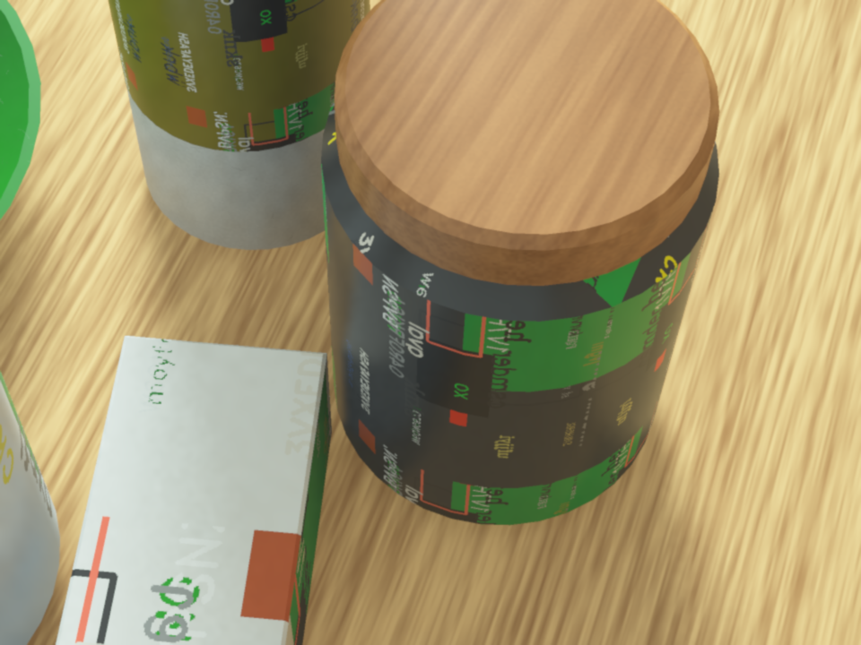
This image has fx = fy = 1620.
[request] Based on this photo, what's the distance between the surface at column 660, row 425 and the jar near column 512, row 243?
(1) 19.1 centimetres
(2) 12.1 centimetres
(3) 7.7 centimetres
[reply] 2
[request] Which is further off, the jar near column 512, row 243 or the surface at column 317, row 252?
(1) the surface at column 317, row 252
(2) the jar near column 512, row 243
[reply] 1
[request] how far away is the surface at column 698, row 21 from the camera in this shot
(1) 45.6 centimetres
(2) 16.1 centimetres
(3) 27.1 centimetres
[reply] 1
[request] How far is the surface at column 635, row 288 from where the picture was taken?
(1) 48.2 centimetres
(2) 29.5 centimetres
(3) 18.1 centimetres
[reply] 2
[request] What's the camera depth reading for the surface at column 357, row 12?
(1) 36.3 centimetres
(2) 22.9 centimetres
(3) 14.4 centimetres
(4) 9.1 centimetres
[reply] 1
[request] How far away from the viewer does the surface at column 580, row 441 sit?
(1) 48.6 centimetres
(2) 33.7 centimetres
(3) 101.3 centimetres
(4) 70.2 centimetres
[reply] 2
